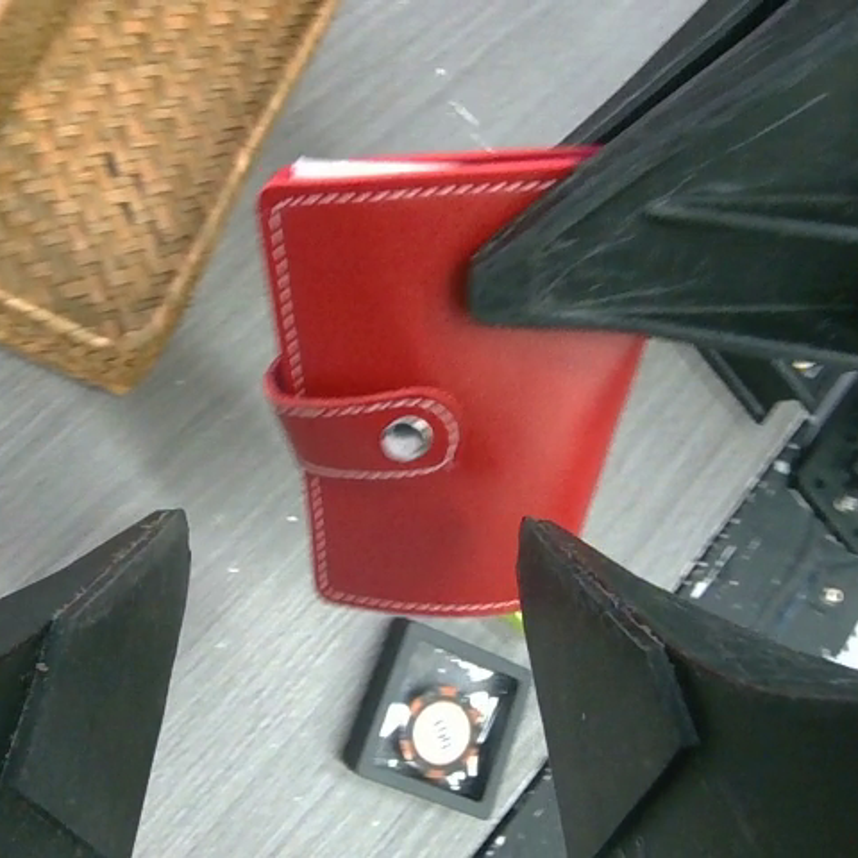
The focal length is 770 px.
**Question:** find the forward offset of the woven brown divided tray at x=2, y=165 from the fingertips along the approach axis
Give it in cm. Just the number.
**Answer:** 21.6

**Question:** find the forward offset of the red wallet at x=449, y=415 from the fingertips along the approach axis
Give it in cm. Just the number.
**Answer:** 2.5

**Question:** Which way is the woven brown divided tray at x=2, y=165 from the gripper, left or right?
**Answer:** left

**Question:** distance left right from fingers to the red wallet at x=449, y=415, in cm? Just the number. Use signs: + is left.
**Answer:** -2.1

